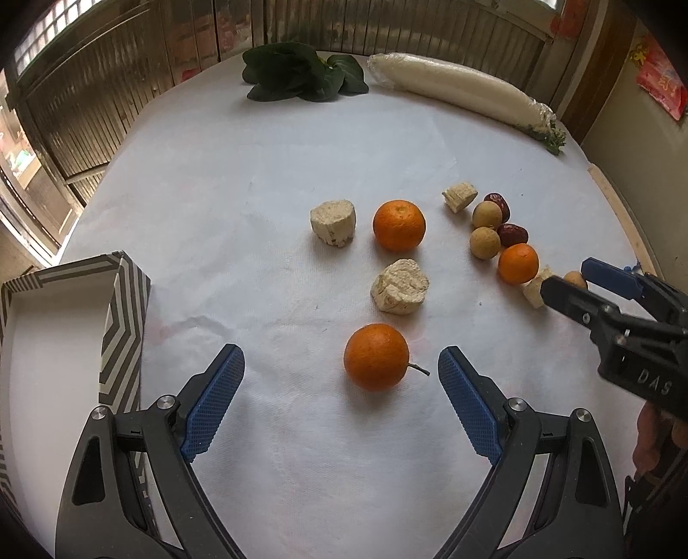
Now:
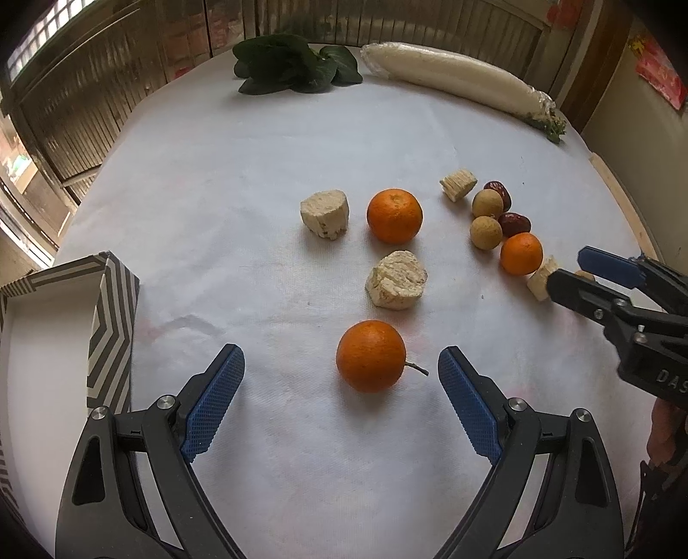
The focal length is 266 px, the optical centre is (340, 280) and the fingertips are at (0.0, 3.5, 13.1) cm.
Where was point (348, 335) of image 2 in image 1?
[355, 337]
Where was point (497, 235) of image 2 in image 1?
[496, 246]
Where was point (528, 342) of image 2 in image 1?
[523, 346]
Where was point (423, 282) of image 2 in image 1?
[425, 289]
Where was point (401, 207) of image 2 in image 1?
[406, 217]
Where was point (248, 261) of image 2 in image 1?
[257, 265]
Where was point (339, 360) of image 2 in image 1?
[346, 360]
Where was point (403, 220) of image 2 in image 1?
[407, 230]
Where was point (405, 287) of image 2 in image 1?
[408, 293]
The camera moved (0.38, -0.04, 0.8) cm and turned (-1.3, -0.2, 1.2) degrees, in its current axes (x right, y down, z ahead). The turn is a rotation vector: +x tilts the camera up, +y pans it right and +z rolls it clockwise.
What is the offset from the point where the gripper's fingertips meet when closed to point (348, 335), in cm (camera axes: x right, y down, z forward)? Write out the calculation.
Match in image 1: (355, 337)
Lens distortion: small
Without the rotation = (355, 337) rotated by (1.3, 0.2, -1.2) degrees = (357, 330)
Parallax in x = 357 - 348 = 9 px, too small to triangulate
Depth by eye ≈ 11.1 cm
Right of the camera = (x - centre x) × depth / focal length = (348 - 340) × 11.1 / 266 = 0.3 cm
Down from the camera = (y - centre y) × depth / focal length = (335 - 280) × 11.1 / 266 = 2.3 cm
Offset = (right, down, depth) - fingertips = (0.3, 2.3, 11.1) - (0.0, 3.5, 13.1) = (0.3, -1.2, -2.0) cm
Between the fingers? maybe
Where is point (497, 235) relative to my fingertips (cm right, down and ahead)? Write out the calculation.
Match in image 1: (496, 246)
Lens distortion: too large to triangulate
Depth by eye ≈ 15.2 cm
Right of the camera ≈ 10.4 cm
Down from the camera ≈ -3.0 cm
Offset = (right, down, depth) - fingertips = (10.4, -3.0, 15.2) - (0.0, 3.5, 13.1) = (10.4, -6.5, 2.1) cm
Between the fingers? no
